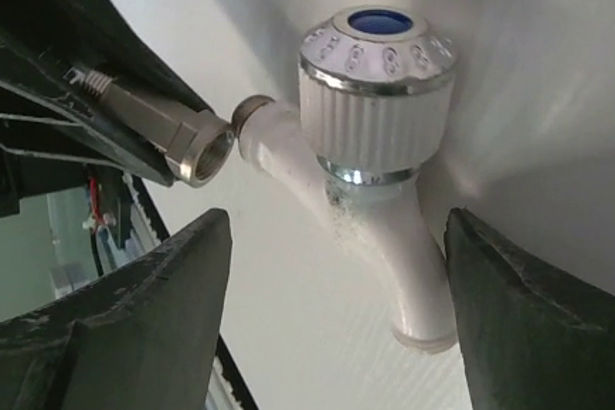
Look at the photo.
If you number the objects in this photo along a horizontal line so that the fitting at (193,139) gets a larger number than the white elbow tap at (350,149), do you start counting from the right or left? right
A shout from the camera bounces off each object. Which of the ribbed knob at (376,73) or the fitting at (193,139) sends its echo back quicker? the ribbed knob
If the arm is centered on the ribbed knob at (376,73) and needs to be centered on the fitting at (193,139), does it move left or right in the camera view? left
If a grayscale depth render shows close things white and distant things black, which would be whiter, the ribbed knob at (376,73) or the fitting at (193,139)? the ribbed knob
